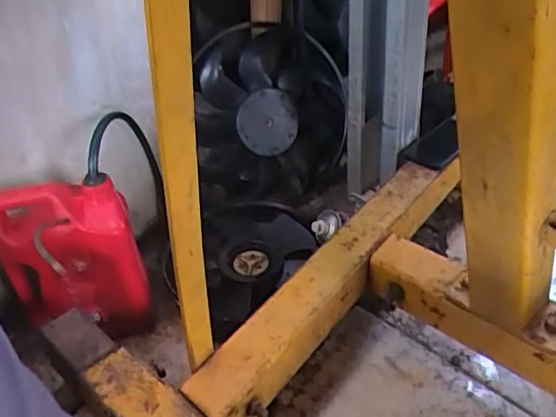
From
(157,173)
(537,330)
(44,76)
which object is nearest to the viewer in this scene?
(537,330)

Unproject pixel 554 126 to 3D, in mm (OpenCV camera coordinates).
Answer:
(217, -65, 452)

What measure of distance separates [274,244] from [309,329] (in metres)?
0.326

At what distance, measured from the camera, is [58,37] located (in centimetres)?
80.0

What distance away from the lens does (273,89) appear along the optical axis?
105.0 centimetres

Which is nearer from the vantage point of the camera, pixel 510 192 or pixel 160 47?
pixel 160 47

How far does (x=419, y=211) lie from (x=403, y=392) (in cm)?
27.0

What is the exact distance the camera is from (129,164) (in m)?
0.974

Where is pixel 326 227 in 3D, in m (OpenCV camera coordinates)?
(0.079, 0.031, 0.930)

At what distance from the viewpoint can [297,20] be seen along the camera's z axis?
1.078 m

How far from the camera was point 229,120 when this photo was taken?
3.483 feet

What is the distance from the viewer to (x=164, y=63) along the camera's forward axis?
420mm

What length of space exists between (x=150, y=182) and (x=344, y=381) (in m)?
0.469

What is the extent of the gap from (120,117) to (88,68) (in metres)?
0.092

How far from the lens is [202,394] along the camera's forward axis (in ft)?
2.170

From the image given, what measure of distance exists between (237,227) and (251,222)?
0.028m

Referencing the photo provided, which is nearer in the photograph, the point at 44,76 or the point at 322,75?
the point at 44,76

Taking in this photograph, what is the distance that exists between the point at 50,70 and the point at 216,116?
0.317 m

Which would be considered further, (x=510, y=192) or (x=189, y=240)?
(x=189, y=240)

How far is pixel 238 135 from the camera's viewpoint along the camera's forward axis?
1.075m

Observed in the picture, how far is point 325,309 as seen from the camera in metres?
0.772

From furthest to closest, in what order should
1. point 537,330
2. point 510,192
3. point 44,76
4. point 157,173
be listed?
point 157,173 > point 44,76 > point 537,330 > point 510,192

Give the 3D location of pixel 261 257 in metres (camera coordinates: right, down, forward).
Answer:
(-0.029, 0.084, 0.986)
